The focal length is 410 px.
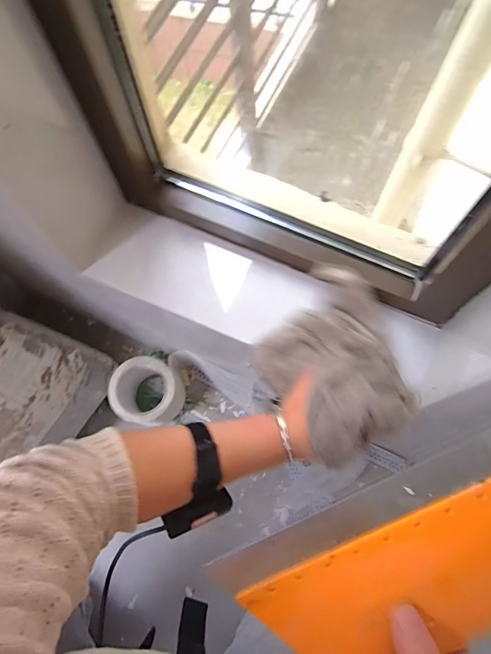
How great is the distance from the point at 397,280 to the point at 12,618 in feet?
1.540

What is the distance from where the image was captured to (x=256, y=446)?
396mm

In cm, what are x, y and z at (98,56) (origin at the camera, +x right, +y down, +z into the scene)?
(-13.0, -24.0, 39.2)

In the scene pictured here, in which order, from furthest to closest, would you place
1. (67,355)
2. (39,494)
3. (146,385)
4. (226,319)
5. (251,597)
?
(146,385) > (67,355) > (226,319) > (39,494) > (251,597)

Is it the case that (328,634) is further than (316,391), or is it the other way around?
(316,391)

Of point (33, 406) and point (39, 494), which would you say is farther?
point (33, 406)

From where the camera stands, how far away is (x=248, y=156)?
154.0 centimetres

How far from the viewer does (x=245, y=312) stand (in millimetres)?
520

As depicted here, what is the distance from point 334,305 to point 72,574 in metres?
0.370

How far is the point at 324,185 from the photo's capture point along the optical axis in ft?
5.547

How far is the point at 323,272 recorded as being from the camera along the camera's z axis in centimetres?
50.6

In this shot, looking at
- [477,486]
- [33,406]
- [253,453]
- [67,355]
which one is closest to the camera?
[477,486]

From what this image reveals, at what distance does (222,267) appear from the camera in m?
0.547

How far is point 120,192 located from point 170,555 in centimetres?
57.7

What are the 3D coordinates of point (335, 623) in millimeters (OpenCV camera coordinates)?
(52, 173, 222)

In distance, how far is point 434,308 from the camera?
1.541ft

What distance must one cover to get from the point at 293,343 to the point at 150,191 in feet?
0.897

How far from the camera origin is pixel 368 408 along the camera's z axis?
40.7 centimetres

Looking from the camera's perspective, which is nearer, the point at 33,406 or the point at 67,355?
the point at 33,406

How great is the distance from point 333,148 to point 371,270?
4.410 ft

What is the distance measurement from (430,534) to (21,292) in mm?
823

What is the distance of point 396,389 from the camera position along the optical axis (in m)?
0.436

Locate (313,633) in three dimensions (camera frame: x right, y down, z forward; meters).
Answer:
(0.040, 0.180, 0.224)
